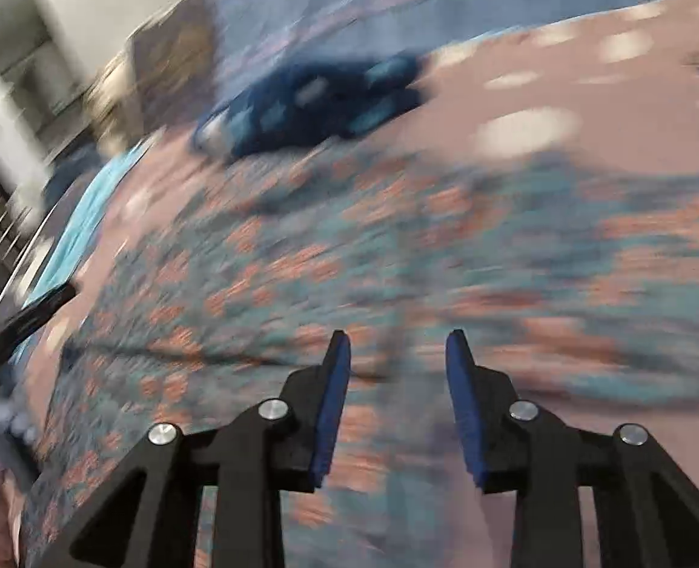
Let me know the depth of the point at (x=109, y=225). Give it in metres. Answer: 0.661
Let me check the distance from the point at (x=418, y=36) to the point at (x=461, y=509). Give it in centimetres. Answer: 87.1
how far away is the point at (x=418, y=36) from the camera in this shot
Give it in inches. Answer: 27.4
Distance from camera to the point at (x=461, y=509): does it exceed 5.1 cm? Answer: yes
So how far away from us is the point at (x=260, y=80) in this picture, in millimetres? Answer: 357
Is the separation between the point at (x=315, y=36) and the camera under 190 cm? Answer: yes
